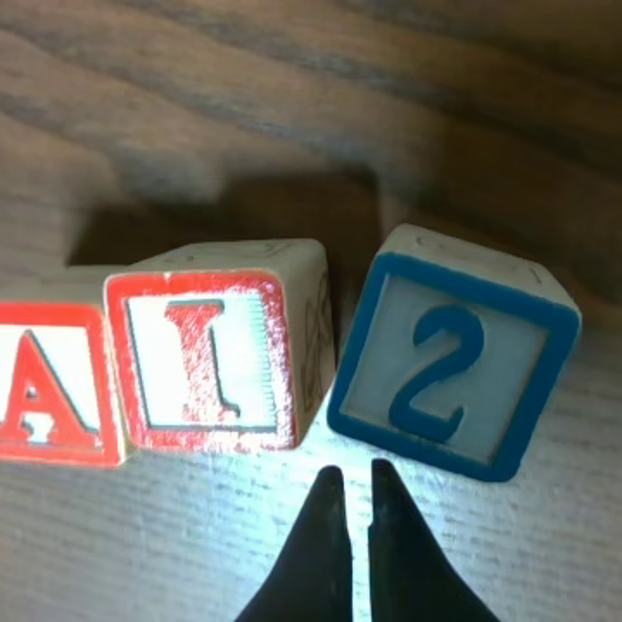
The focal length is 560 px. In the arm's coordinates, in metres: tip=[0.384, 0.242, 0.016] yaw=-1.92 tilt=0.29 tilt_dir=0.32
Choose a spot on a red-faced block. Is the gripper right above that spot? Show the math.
Red-faced block: at (28, 329)
Going straight down, the gripper lands at: (362, 448)
Error right in the image: about -0.051 m
Error up in the image: about 0.032 m
Image right, in the arm's axes = (cos(yaw), sin(yaw)) = (cos(-1.92), sin(-1.92)) = (-0.342, -0.940)
Image up, in the arm's axes = (-sin(yaw), cos(yaw)) = (0.940, -0.342)
Move = error right * image right + error up * image up = -0.051 * (-0.342, -0.940) + 0.032 * (0.940, -0.342) = (0.048, 0.037) m
New position = tip + move = (0.384, 0.242) + (0.048, 0.037) = (0.432, 0.279) m
Length of the move = sqrt(0.048^2 + 0.037^2) = 0.061 m
Lined up (within 0.02 m)? 0.061 >= 0.02, so no
